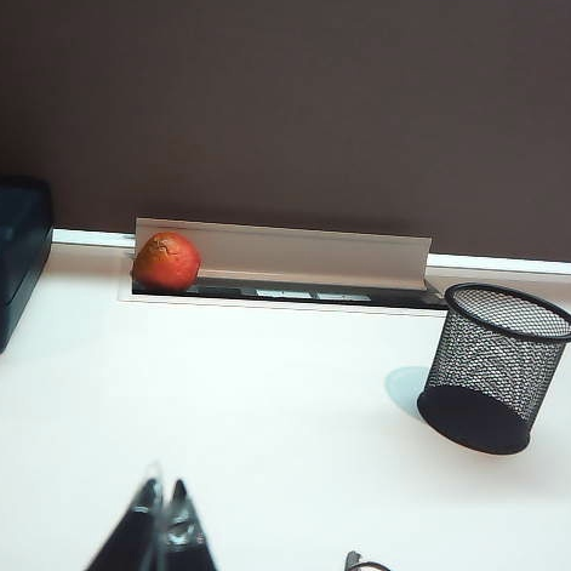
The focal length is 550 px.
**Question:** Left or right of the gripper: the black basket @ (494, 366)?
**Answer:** right

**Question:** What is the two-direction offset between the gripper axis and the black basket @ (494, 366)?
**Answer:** Right by 7.9 in, then down by 6.2 in.

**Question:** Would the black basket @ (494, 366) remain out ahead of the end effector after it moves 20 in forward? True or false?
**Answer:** False.

